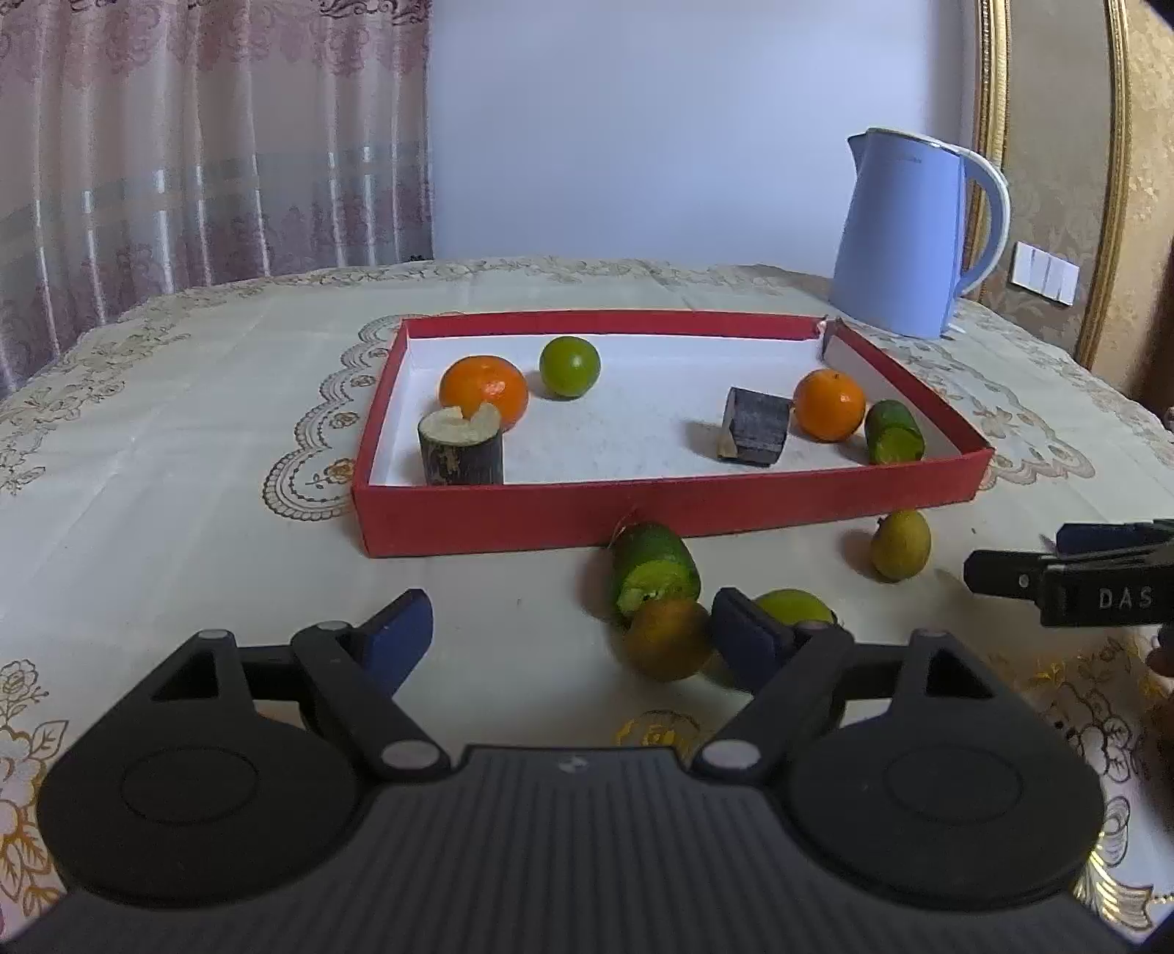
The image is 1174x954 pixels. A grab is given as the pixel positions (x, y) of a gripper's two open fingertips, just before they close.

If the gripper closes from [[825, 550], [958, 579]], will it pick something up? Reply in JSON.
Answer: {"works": true}

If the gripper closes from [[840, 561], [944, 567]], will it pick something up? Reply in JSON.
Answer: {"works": true}

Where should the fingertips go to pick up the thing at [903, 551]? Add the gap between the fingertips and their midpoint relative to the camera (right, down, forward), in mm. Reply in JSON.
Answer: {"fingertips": [[834, 542], [948, 569]], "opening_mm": 56, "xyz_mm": [133, 38, 199]}

